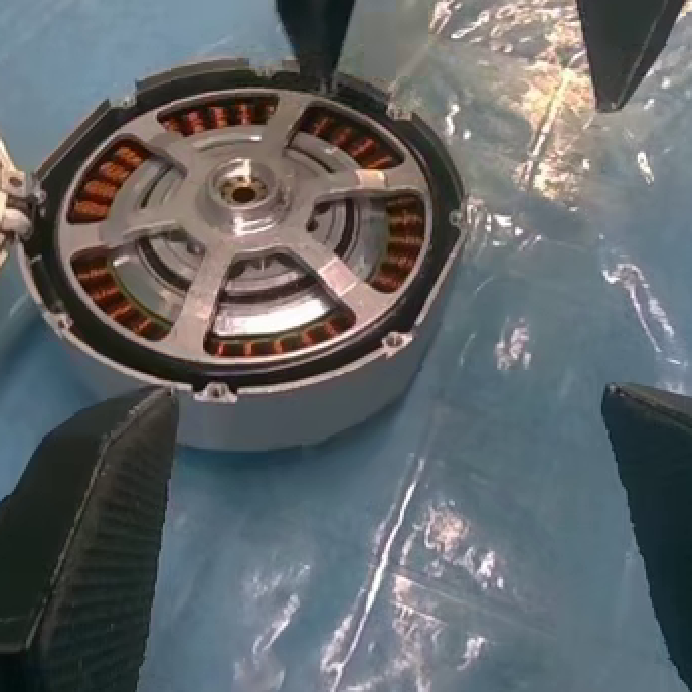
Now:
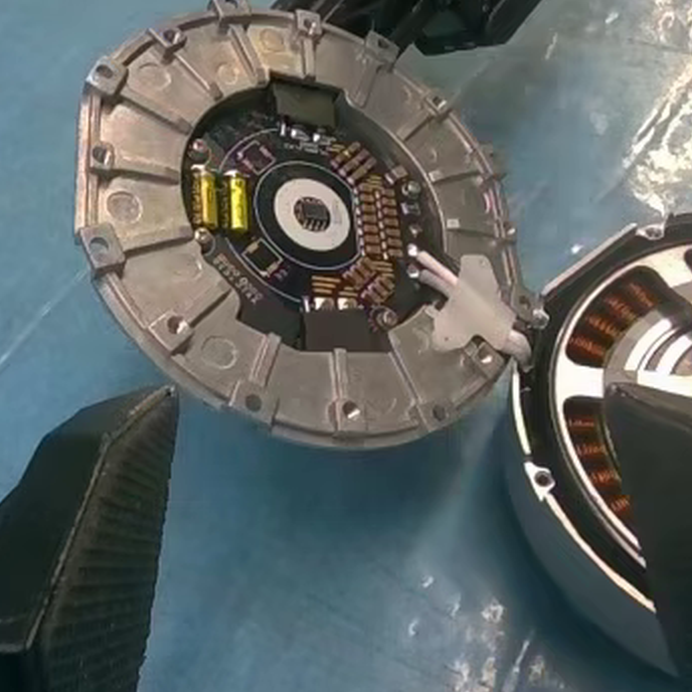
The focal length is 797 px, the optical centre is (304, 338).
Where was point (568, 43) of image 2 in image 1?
hidden
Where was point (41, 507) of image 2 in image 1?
on the gripper
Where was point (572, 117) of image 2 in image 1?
hidden
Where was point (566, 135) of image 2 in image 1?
hidden
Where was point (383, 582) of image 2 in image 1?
hidden
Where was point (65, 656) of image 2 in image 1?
on the gripper
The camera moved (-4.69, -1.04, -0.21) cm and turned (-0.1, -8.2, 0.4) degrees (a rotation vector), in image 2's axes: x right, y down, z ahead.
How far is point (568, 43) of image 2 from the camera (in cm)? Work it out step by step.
In image 1: hidden, so can't triangulate
Estimated depth ≈ 26.8 cm
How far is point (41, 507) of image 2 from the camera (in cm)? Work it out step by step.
In image 1: it moves with the camera, so can't triangulate
Estimated depth ≈ 7.3 cm
